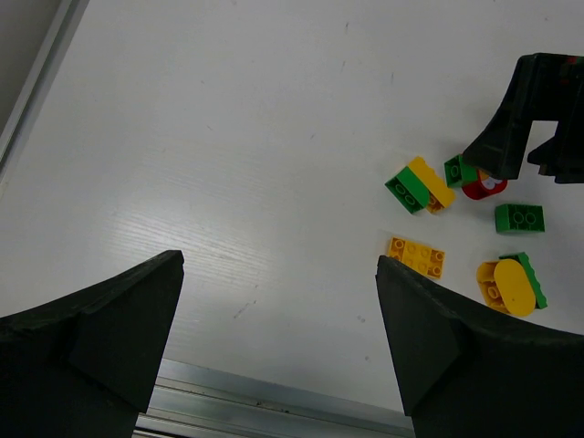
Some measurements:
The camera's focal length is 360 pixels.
Considering only straight-line distance, is the green lego at pixel (406, 187) more than 20cm from the gripper's fingertips? Reply YES or NO. YES
Horizontally, does moving the gripper right lead away from the green brick at pixel (461, 173)? Reply YES or NO. NO
